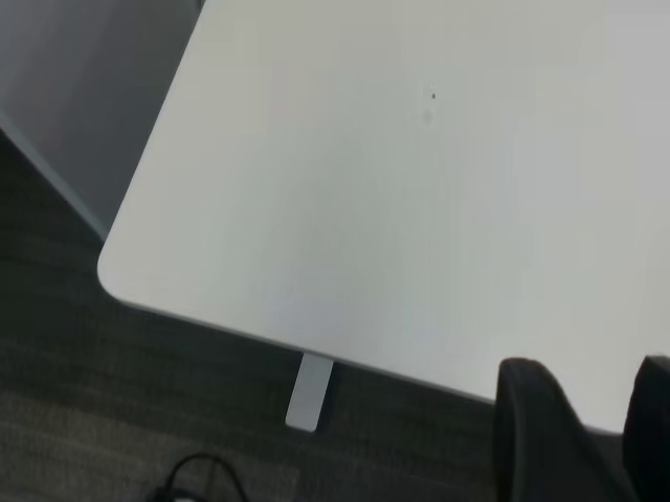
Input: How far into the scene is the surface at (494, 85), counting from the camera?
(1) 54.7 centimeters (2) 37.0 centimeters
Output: (1) 54.7 centimeters
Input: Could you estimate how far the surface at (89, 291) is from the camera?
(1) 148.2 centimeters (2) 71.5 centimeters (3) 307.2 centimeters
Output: (1) 148.2 centimeters
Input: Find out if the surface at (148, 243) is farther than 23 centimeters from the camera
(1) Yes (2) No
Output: (1) Yes
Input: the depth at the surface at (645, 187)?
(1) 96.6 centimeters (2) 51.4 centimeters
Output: (2) 51.4 centimeters
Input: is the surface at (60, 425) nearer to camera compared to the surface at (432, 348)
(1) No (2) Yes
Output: (1) No
